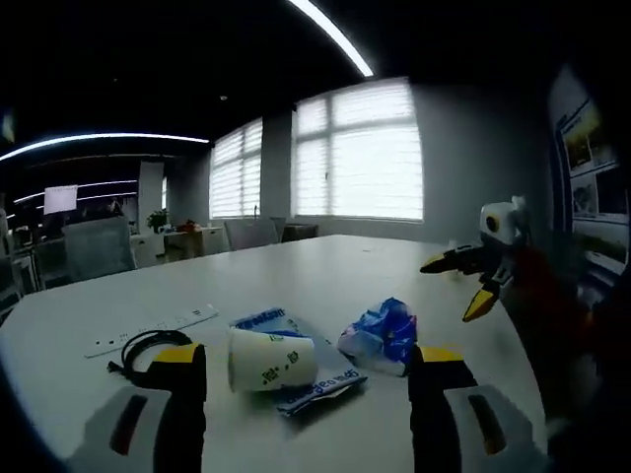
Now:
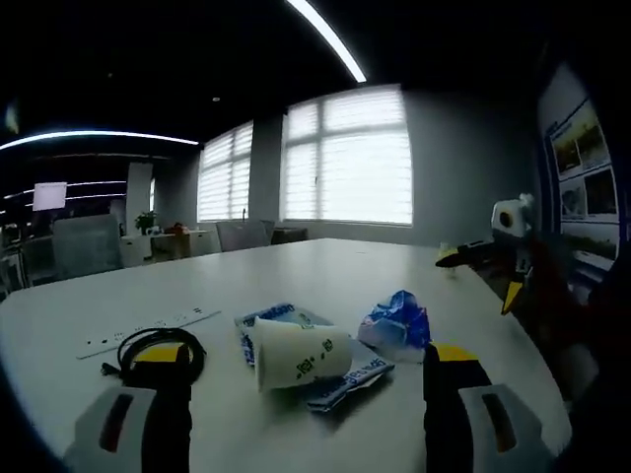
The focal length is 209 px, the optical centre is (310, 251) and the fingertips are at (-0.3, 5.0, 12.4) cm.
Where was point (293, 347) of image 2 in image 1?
[260, 357]
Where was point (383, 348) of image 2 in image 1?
[361, 358]
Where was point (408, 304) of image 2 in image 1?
[396, 312]
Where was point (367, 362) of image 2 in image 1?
[340, 372]
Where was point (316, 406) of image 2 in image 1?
[281, 410]
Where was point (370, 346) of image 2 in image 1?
[348, 355]
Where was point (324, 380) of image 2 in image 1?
[293, 387]
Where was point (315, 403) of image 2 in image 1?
[281, 407]
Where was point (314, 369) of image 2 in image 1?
[278, 377]
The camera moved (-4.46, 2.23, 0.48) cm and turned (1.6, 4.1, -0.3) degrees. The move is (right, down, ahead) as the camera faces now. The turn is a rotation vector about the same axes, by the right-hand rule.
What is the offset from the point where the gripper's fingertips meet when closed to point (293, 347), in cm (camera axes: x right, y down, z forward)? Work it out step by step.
Match in image 1: (260, 357)
Lens distortion: too large to triangulate
Depth: about 15.7 cm
Right of the camera: about -1.4 cm
Down from the camera: about 7.9 cm
From the fingertips = (right, down, depth) - fingertips = (-1.4, 7.9, 15.7) - (-0.3, 5.0, 12.4) = (-1.1, 2.9, 3.3) cm
Would the fingertips close on that exact spot? no
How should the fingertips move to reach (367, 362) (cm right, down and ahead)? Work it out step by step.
Match in image 1: (340, 372)
Lens distortion: too large to triangulate
Depth: about 21.0 cm
Right of the camera: about 6.5 cm
Down from the camera: about 12.8 cm
From the fingertips = (right, down, depth) - fingertips = (6.5, 12.8, 21.0) - (-0.3, 5.0, 12.4) = (6.8, 7.8, 8.6) cm
Would the fingertips close on that exact spot? no
